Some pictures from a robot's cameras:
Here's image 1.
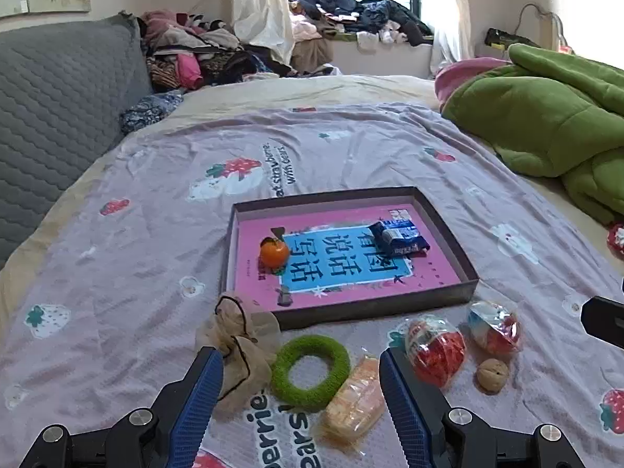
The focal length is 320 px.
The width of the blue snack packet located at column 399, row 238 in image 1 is 60 mm.
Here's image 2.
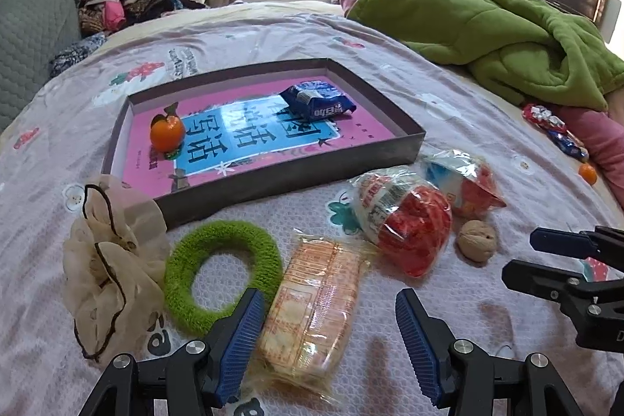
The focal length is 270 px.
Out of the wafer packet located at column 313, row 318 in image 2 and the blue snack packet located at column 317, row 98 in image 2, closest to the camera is the wafer packet.
